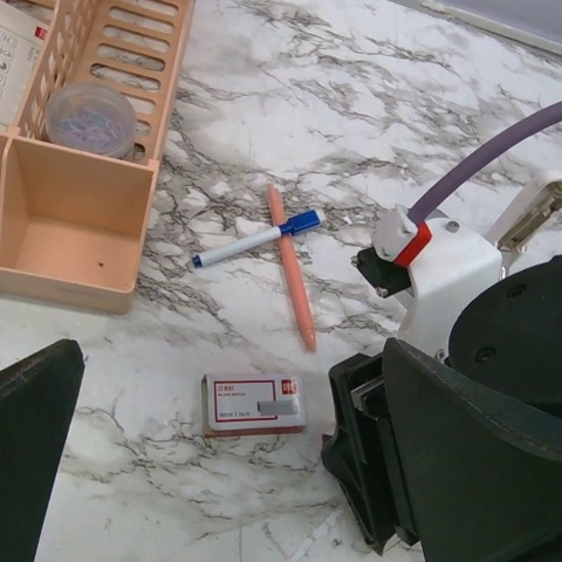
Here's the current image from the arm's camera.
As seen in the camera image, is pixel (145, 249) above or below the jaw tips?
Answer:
above
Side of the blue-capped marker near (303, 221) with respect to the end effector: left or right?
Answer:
right
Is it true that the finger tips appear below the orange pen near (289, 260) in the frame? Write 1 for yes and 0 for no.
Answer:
1
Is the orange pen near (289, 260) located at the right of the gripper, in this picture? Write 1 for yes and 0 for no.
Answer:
1
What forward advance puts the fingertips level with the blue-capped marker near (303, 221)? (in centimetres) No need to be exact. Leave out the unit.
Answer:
21
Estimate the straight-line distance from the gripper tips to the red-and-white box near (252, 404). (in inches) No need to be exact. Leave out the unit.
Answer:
8
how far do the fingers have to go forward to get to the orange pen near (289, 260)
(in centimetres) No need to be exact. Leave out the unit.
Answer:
19
